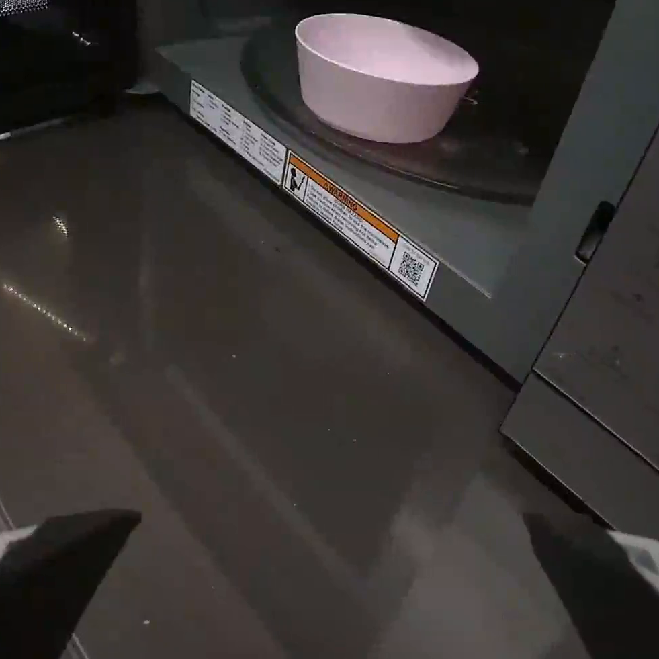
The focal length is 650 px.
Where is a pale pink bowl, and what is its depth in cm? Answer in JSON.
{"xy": [385, 82], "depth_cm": 36.6}
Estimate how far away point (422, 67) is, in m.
0.451
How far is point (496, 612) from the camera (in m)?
0.260
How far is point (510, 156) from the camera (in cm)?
42.9
